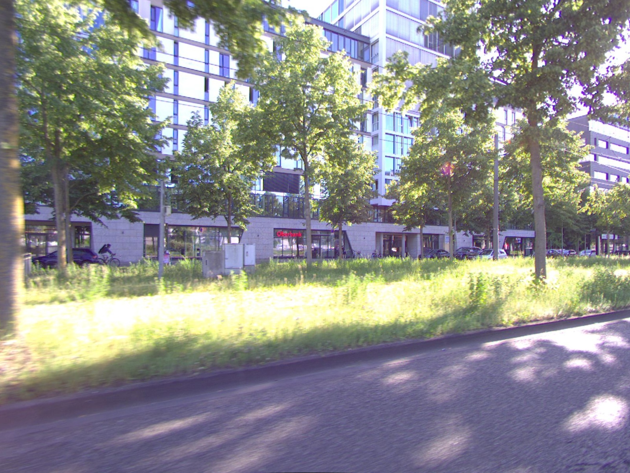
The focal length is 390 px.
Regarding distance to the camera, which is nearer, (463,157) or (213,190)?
(463,157)

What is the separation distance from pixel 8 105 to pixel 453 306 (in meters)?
6.79

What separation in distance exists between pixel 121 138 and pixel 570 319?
49.4 feet

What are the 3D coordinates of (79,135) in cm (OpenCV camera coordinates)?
(-802, -331, 1315)

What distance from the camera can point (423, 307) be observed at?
21.2 ft

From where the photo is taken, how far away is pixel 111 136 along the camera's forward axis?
1363cm

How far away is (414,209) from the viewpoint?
38.4 meters

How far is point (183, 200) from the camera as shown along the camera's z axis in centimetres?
2753

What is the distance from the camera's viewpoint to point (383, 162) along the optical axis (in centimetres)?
5116

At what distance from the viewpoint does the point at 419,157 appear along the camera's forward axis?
22.7 metres

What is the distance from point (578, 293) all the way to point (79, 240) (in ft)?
133

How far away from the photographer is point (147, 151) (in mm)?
15015

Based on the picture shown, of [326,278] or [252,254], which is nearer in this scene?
[326,278]

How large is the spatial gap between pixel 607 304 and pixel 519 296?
2532 millimetres

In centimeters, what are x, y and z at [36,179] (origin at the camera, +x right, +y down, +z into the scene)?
(-1647, -320, 2278)

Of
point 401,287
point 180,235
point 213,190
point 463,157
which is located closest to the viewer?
point 401,287

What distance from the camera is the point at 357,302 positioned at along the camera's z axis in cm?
741

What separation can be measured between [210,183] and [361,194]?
15.0 m

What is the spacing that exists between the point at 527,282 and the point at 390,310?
4.52 m

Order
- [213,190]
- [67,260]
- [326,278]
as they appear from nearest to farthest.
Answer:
1. [326,278]
2. [67,260]
3. [213,190]

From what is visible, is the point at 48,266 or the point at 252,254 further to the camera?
the point at 48,266

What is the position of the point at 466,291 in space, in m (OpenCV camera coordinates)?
(3.14, 1.09, 8.07)

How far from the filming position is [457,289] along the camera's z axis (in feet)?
25.1
